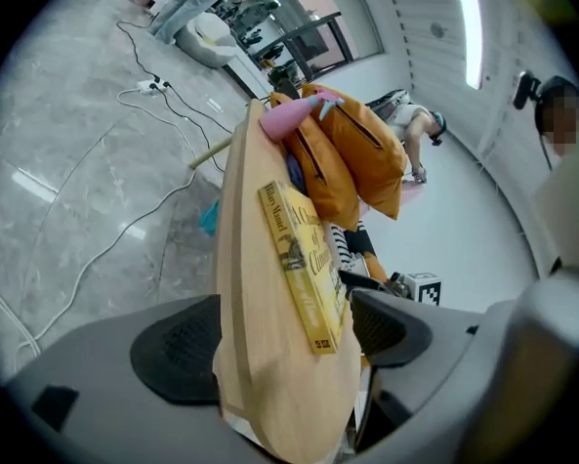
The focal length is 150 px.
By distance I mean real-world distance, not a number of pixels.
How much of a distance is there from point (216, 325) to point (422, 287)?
0.994 feet

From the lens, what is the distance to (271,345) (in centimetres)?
11.9

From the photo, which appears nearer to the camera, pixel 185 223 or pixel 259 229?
pixel 259 229

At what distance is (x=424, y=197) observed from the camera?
4.717 feet

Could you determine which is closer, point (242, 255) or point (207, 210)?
point (242, 255)

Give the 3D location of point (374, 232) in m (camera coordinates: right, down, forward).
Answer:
(1.051, 0.004, 1.675)

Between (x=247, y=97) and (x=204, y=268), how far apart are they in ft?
8.683

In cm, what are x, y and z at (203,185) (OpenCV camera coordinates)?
(-42.2, -22.9, 64.6)

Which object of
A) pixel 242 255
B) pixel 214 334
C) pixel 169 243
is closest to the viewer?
pixel 214 334

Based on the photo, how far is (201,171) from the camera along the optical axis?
0.659 meters

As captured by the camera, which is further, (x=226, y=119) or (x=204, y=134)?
(x=226, y=119)

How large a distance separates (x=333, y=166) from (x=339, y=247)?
1.006 meters

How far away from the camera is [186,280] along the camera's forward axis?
44.0cm

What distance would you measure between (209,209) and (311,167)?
467 millimetres

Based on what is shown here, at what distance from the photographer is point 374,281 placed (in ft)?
0.877

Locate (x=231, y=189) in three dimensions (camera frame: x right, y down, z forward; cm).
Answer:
(-7.9, -5.8, 18.9)

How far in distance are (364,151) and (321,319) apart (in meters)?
0.347

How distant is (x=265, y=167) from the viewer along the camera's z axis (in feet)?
0.817

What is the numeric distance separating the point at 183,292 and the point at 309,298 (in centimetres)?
46.7

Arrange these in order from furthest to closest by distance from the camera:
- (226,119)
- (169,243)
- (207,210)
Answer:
(226,119) > (207,210) > (169,243)

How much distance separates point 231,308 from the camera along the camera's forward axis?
118mm

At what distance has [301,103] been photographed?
0.934 ft

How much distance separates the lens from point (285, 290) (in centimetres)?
17.0
